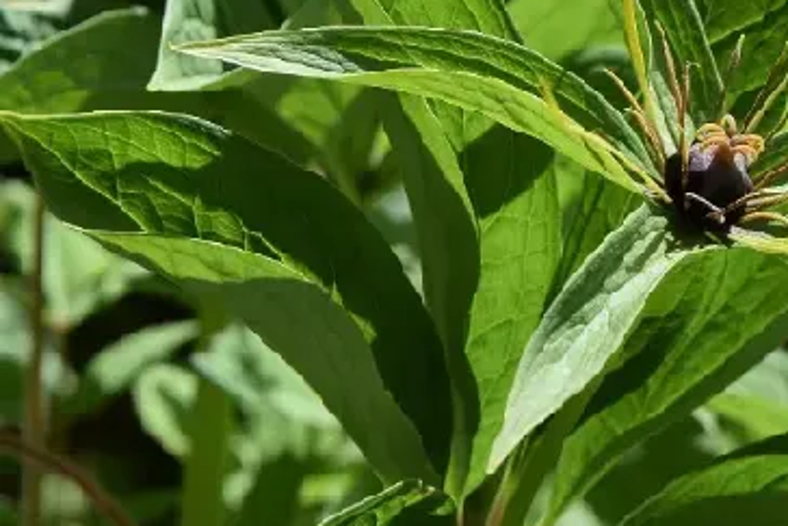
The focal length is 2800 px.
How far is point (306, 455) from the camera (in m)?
0.442
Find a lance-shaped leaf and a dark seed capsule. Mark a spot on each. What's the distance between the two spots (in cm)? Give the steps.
Lance-shaped leaf: at (455, 83), depth: about 26.9 cm
Dark seed capsule: at (708, 187), depth: about 28.7 cm
Gap in the image plane: about 2.6 cm
Depth gap = 28.7 - 26.9 = 1.8 cm
Total distance = sqrt(gap in the image plane^2 + depth gap^2) = sqrt(2.6^2 + 1.8^2) = 3.2 cm
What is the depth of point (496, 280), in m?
0.307
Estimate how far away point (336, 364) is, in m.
0.301
